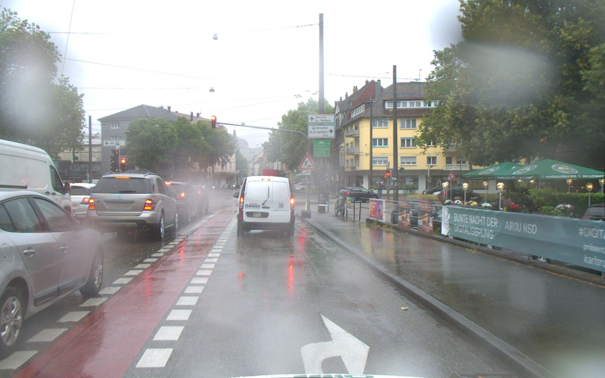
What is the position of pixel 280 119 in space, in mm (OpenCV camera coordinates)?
(-1707, -4033, 32386)

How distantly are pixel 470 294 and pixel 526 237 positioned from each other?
3447 millimetres

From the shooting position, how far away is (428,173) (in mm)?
77212

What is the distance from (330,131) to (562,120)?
1397 centimetres

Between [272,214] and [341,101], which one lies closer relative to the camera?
[272,214]

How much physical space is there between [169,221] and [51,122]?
55.0 meters

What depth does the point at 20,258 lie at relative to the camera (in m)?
4.58

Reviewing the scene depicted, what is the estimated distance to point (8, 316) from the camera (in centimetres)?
447

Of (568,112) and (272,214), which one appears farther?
(568,112)

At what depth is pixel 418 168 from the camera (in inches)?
3046

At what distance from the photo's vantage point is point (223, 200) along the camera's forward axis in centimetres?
1459

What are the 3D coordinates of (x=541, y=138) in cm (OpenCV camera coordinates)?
(1539, -299, 3348)

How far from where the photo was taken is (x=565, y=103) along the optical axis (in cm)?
3111

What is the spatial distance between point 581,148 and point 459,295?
125 feet

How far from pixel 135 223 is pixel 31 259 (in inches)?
324

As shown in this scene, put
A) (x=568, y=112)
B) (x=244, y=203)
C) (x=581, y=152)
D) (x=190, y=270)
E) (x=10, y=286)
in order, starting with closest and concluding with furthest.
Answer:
(x=10, y=286)
(x=190, y=270)
(x=244, y=203)
(x=568, y=112)
(x=581, y=152)

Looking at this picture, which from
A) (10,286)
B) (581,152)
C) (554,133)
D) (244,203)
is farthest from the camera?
(581,152)

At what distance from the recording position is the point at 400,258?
10323mm

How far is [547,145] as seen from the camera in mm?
36069

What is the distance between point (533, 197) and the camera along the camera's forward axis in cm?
2328

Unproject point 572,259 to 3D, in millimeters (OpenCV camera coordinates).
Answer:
(4278, 1139, 8224)

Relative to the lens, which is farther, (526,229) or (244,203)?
(244,203)

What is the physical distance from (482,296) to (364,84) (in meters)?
26.3
